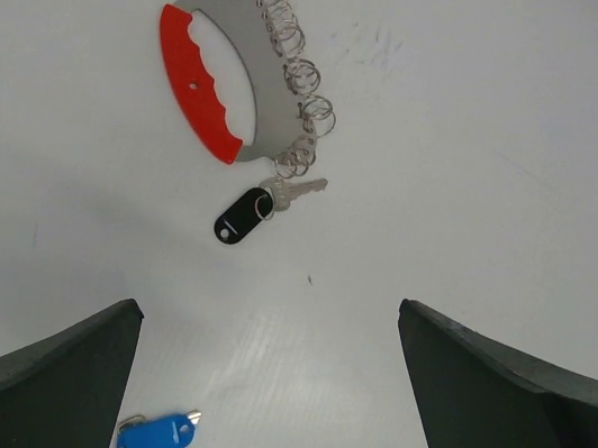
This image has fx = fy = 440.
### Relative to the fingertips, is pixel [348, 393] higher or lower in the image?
Pixel [348, 393] is lower in the image.

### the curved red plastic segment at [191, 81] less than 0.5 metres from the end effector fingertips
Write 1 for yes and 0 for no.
1

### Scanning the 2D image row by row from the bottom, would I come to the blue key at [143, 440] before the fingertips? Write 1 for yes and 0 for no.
1.

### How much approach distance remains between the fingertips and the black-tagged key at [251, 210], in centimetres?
The gripper's remaining advance to be level with the black-tagged key at [251, 210] is 14.0 centimetres.

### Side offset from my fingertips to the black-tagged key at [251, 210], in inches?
Lining my fingers up with the black-tagged key at [251, 210] takes a sideways move of 0.5 inches to the left.

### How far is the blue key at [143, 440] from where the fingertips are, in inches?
The blue key at [143, 440] is located 7.1 inches from the end effector's fingertips.

